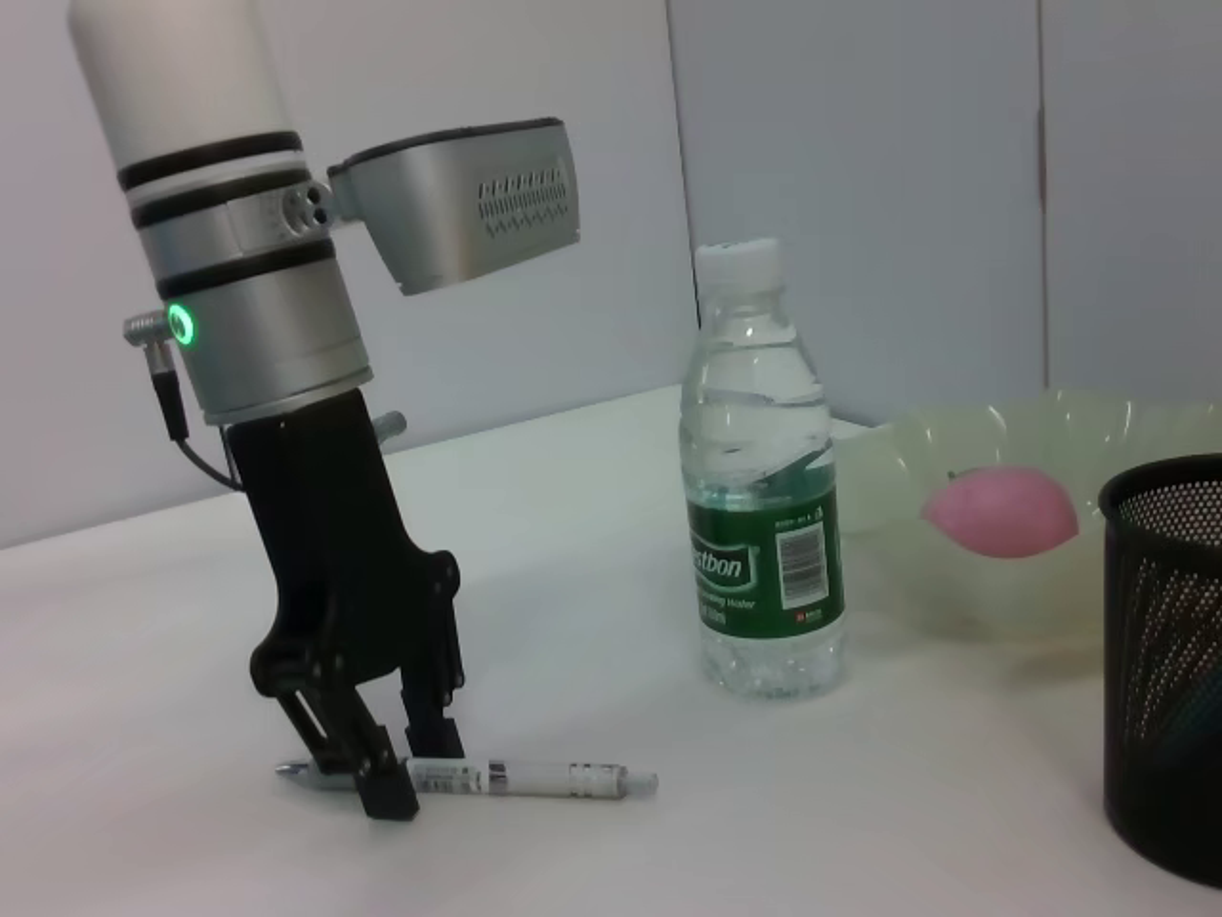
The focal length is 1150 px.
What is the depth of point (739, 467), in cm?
43.5
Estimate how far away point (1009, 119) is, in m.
0.630
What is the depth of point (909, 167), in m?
0.709
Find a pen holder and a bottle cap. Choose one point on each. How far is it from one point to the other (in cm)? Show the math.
Pen holder: at (1159, 507), depth: about 36.3 cm
Bottle cap: at (745, 268), depth: about 42.0 cm
Difference across the image: about 14.9 cm
Depth difference = 42.0 - 36.3 = 5.7 cm
Distance = sqrt(difference across the image^2 + depth difference^2) = sqrt(14.9^2 + 5.7^2) = 16.0 cm
